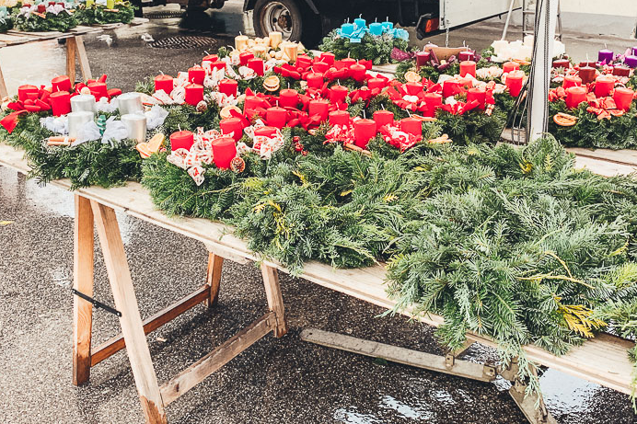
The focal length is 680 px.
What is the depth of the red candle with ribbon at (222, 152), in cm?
187.4
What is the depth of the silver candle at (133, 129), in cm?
212.9
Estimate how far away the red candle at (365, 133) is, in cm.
209.0
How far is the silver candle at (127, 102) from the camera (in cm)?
226.0
